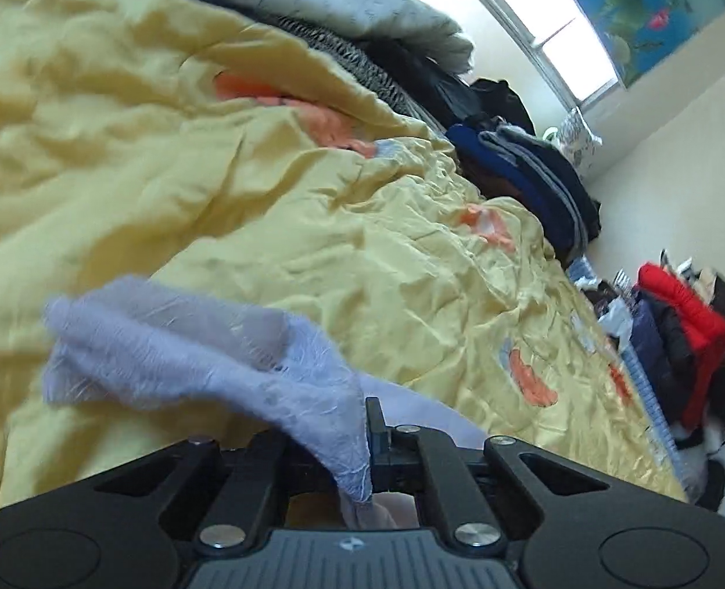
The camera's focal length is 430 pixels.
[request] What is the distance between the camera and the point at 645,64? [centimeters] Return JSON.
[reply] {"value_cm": 190.6}
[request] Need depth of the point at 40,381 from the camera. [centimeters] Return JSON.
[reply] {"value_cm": 9.5}
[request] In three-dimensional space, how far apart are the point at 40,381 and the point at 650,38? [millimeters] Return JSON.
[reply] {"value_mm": 2835}
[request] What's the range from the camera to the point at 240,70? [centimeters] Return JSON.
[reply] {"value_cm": 30.1}
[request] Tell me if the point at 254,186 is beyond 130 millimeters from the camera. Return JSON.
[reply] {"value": true}
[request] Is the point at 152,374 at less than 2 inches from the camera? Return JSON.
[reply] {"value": false}
